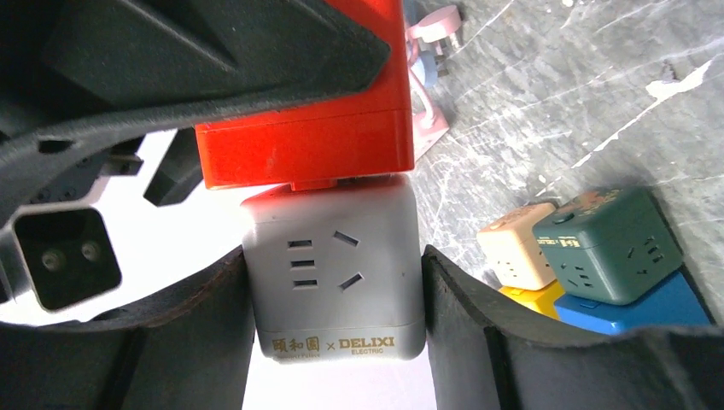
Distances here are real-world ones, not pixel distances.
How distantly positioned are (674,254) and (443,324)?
0.207 m

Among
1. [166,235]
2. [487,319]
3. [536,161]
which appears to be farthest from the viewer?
[166,235]

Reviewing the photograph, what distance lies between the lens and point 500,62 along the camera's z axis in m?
0.311

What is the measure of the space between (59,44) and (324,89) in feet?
0.217

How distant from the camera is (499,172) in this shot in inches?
14.97

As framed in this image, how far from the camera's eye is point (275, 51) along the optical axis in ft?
0.285

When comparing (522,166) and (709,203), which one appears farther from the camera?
(522,166)

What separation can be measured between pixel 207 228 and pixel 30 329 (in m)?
0.753

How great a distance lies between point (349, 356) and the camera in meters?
0.114

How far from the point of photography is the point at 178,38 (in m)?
0.086

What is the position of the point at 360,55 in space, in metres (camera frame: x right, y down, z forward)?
(0.000, -0.036, 0.087)

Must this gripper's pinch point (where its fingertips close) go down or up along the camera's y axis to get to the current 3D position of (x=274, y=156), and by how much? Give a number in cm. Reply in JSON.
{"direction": "up", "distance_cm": 3.1}

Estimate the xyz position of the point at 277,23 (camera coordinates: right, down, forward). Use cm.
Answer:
(-2.0, -4.3, 8.6)

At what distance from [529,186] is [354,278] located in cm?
28.7

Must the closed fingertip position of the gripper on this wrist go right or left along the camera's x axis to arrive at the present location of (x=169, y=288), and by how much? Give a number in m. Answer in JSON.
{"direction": "left", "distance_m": 0.043}

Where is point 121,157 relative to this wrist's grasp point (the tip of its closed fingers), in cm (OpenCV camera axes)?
(-10.2, -4.0, 1.6)

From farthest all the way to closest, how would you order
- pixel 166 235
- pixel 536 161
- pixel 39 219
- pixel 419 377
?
pixel 166 235 → pixel 419 377 → pixel 536 161 → pixel 39 219

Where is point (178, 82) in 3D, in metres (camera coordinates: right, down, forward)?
(-0.044, -0.030, 0.089)

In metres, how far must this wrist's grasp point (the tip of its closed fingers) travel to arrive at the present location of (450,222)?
0.416

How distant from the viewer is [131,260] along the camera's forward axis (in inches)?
27.51

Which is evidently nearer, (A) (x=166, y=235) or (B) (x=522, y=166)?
(B) (x=522, y=166)

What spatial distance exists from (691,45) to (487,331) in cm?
20.8

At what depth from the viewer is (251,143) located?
0.101 metres

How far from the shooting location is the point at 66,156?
0.095m

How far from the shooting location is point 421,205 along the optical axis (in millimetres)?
626

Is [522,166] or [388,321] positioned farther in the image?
[522,166]

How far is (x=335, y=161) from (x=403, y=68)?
30 millimetres
